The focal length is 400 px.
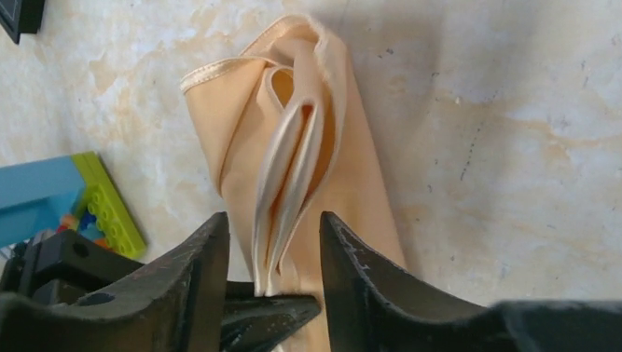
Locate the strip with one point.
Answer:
(338, 153)

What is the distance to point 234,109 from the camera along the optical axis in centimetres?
17.7

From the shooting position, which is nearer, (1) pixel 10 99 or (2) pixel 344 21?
(2) pixel 344 21

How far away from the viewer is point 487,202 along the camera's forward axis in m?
0.16

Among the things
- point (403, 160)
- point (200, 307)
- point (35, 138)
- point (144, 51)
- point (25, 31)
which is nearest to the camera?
point (200, 307)

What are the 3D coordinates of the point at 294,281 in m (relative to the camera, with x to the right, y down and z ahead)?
(-0.008, 0.051, 0.195)

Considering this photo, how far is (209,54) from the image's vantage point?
234 millimetres

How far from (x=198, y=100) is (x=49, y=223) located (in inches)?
9.23

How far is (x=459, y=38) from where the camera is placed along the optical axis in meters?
0.16

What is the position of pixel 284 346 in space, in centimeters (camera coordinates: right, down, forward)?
(-1.5, 9.3, 22.1)

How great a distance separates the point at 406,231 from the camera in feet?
0.60

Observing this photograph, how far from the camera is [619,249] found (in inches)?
5.53

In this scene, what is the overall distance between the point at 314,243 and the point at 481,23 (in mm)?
116

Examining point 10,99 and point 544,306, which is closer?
point 544,306

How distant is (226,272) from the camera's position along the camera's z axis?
0.13 meters

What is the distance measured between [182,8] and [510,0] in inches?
7.18

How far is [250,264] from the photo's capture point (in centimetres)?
19.8

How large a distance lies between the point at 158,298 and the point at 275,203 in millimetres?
90
